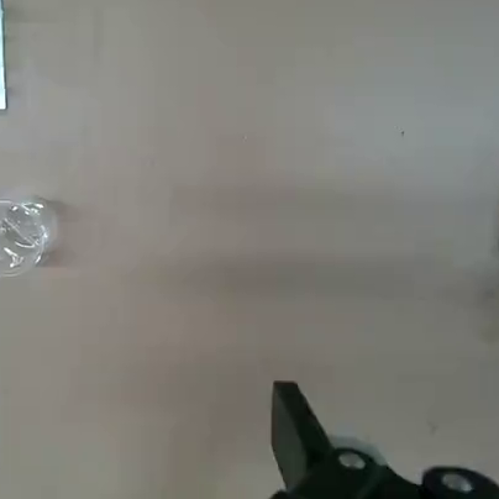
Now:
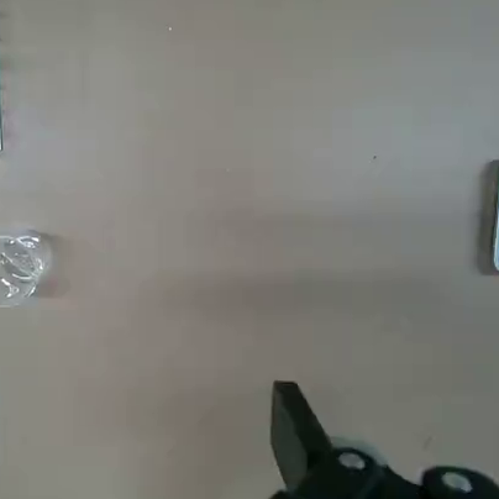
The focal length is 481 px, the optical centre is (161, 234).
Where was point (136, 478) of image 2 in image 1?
[137, 454]
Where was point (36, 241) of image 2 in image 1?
[40, 208]
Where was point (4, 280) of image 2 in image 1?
[6, 249]
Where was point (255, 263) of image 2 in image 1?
[270, 240]
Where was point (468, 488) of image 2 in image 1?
on the gripper
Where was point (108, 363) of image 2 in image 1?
[112, 338]
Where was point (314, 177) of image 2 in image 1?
[337, 151]
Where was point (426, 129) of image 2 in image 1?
[460, 104]
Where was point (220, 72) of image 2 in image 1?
[244, 33]
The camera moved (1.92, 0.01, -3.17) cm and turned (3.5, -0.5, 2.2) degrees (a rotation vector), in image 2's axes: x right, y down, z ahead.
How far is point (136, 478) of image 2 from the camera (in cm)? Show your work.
In image 1: (137, 454)
Lens distortion: small
Without the rotation = (137, 454) rotated by (-3.5, 0.5, -2.2) degrees = (150, 491)
Disparity in x = 150 - 136 = 14 px
Pixels from centre = 150 - 161 = -11 px
Depth = (focal length * move right - pixels from centre * move ahead) / disparity = (481 * 1.92 - (-11) * (-3.17)) / 14 = (923.52 - 34.87) / 14 = 888.65 / 14 = 63.5 cm
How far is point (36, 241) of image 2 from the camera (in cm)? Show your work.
In image 1: (40, 208)
Lens distortion: small
Without the rotation = (40, 208) rotated by (-3.5, 0.5, -2.2) degrees = (44, 242)
Disparity in x = 44 - 36 = 8 px, too small to triangulate
Depth by eye: about 60.2 cm
